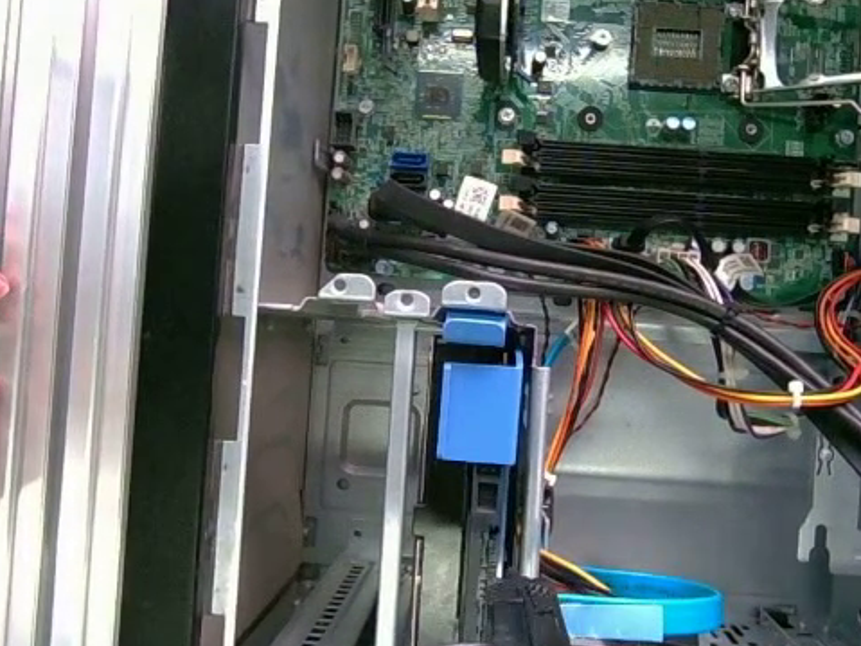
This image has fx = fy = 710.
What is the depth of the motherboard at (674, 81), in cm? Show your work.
Actual size: about 23.9 cm
Endpoints: (341, 54), (855, 97)
Size in pixels = sqrt((855 - 341)^2 + (97 - 54)^2) = 516 px
Depth = focal length * actual size / size in pixels = 710 * 23.9 / 516 = 32.9 cm
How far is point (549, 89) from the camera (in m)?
0.332
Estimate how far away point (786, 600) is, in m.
0.342
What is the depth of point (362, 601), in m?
0.281
